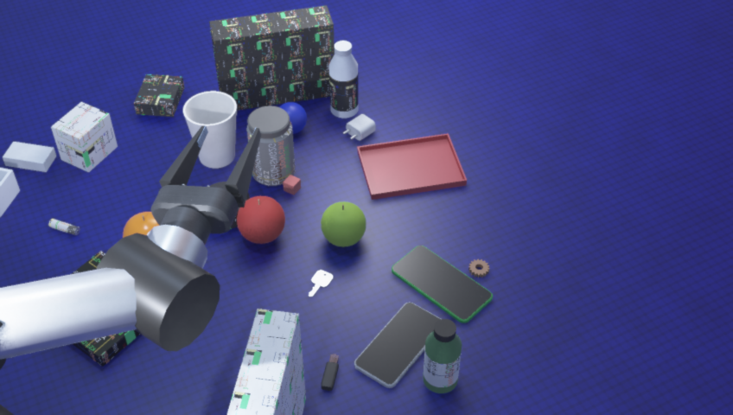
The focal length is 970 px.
- Depth of the box located at x=159, y=95 from the viewer? A rough figure will do.
- 1.8 meters
- Which is more close to camera, the plug located at x=330, y=373 or the cup located at x=219, y=133?
- the plug
- need distance the box located at x=159, y=95 to point x=328, y=236
A rough figure will do.
- 0.5 meters
- Camera-to-point x=328, y=236 range? A rough figure will do.
- 1.5 meters
- Need depth of the phone located at x=397, y=345 from the camera. A rough figure will do.
- 1.4 meters
